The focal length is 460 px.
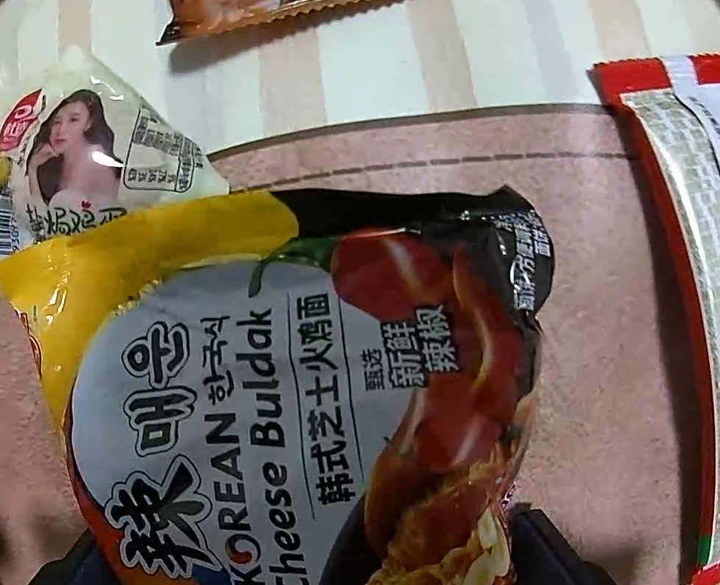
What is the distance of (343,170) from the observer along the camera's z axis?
10.4 centimetres

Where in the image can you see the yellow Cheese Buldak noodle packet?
(294,459)

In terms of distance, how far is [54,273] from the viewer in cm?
7.6

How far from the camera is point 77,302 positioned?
7.5cm

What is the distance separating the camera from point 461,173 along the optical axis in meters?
0.10

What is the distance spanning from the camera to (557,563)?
0.07 m

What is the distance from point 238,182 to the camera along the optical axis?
10.5 cm
